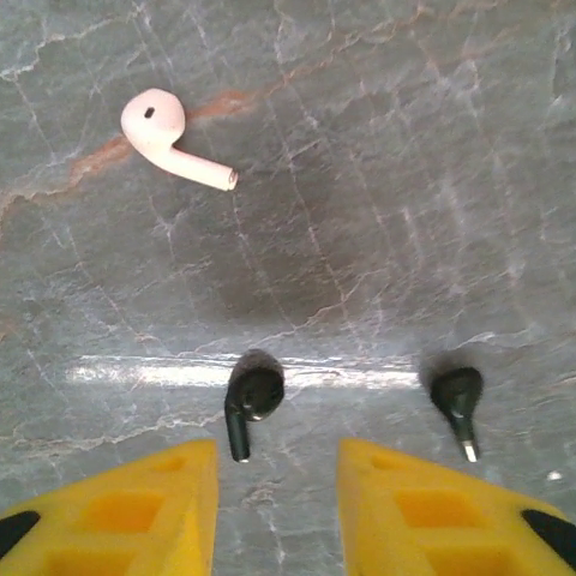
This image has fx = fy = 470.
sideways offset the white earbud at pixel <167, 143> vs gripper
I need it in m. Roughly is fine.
0.03 m to the left.
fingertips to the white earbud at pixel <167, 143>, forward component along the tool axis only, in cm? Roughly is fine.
6 cm.
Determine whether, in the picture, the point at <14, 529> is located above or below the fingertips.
Below.
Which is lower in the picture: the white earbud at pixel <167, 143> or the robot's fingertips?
The robot's fingertips.
